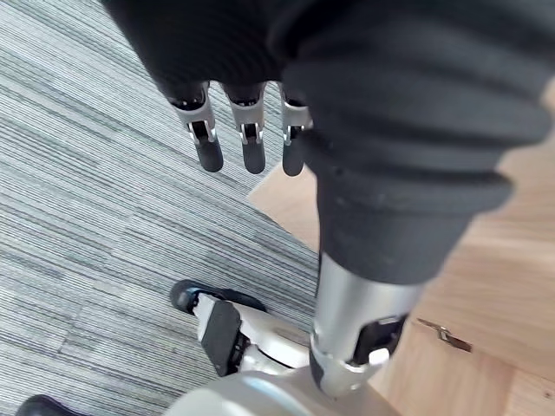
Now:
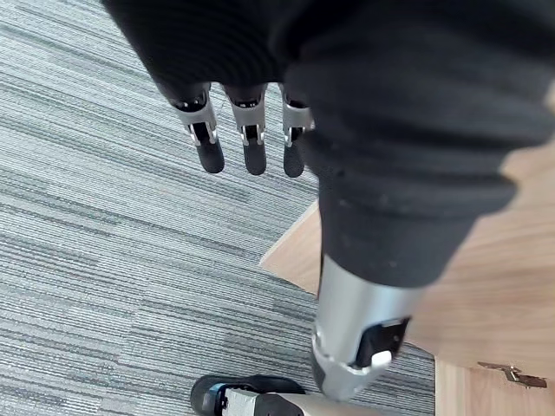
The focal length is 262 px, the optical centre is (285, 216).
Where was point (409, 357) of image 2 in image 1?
hidden
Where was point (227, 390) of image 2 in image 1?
[200, 294]
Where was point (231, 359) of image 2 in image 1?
[209, 271]
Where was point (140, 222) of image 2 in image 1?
[140, 134]
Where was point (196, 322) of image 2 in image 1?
[183, 236]
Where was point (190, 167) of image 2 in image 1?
hidden
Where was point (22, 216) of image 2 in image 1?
[28, 105]
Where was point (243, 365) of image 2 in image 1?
[218, 278]
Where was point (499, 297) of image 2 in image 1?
hidden
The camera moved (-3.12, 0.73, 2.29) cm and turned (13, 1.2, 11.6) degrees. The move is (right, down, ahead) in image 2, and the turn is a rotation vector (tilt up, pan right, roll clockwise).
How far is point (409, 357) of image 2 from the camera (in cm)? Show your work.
Match in image 1: hidden, so can't triangulate
Estimated depth ≈ 55.0 cm
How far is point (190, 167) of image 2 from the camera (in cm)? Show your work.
Match in image 1: hidden, so can't triangulate
Estimated depth ≈ 53.8 cm
